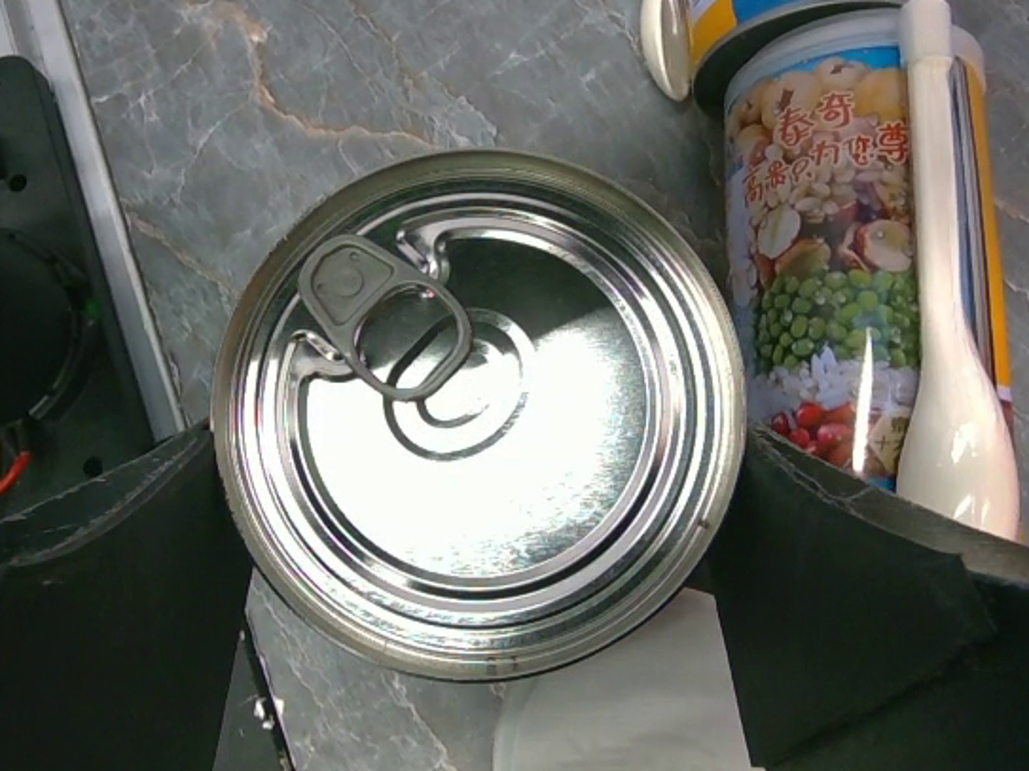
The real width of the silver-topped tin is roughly 8 cm.
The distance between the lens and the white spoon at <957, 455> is 15 cm.
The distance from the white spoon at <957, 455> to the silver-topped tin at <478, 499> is 10 cm.
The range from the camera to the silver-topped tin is 11 cm.
